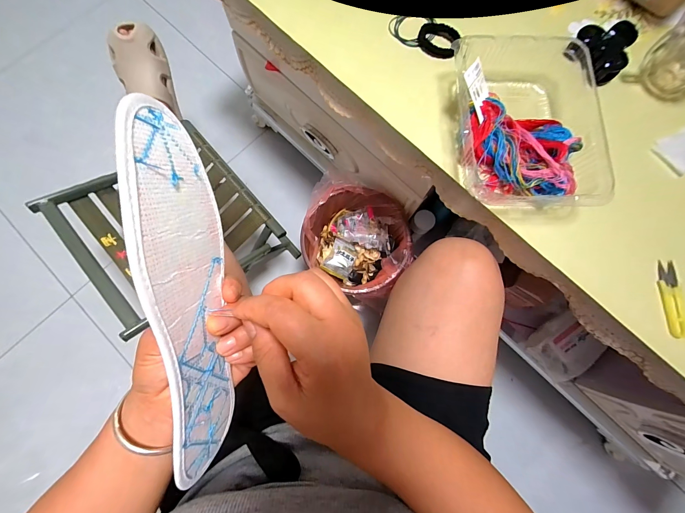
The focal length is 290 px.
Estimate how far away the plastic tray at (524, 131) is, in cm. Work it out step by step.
Endpoints: (534, 36), (534, 208)
True size: about 22.1 cm
Size in the image = 208 - 36 = 172 px
Depth = focal length * true size / size in the image = 290 * 22.1 / 172 = 37.3 cm
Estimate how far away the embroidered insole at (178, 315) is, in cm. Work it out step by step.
Endpoints: (131, 93), (195, 482)
True size: about 24.9 cm
Size in the image = sqrt((195 - 131)^2 + (482 - 93)^2) = 394 px
Depth = focal length * true size / size in the image = 290 * 24.9 / 394 = 18.3 cm
